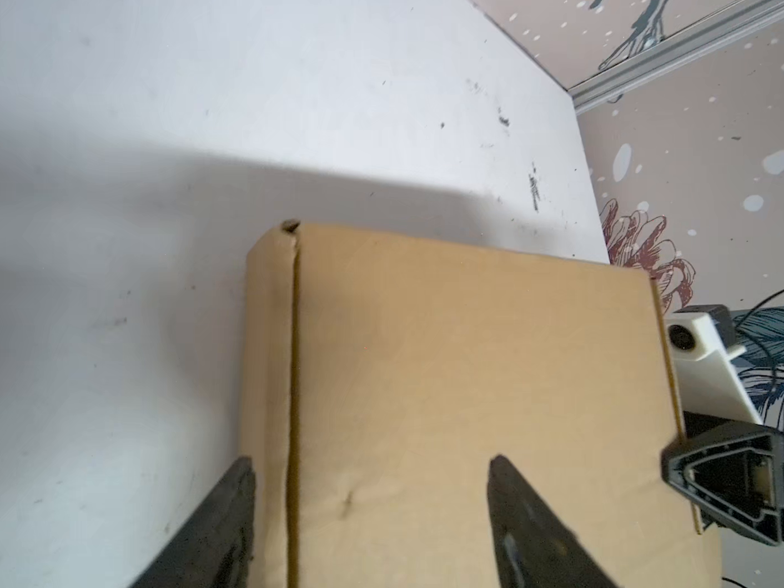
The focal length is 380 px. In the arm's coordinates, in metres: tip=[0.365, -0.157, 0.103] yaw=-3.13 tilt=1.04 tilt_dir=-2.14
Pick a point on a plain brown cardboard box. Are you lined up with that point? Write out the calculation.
Plain brown cardboard box: at (428, 356)
Spot straight below the gripper: (271, 458)
Offset right in the image ≈ 0.064 m
Offset up in the image ≈ 0.033 m
Image right, in the arm's axes = (cos(yaw), sin(yaw)) = (cos(-3.13), sin(-3.13)) = (-1.000, -0.012)
Image up, in the arm's axes = (-sin(yaw), cos(yaw)) = (0.012, -1.000)
Move = offset right · image right + offset up · image up = 0.064 · (-1.000, -0.012) + 0.033 · (0.012, -1.000) = (-0.064, -0.034) m
New position = tip + move = (0.365, -0.157) + (-0.064, -0.034) = (0.301, -0.191) m
Length of the move = √((-0.064)² + (-0.034)²) = 0.072 m
Lined up (within 0.02 m)? 0.072 ≥ 0.02, so no
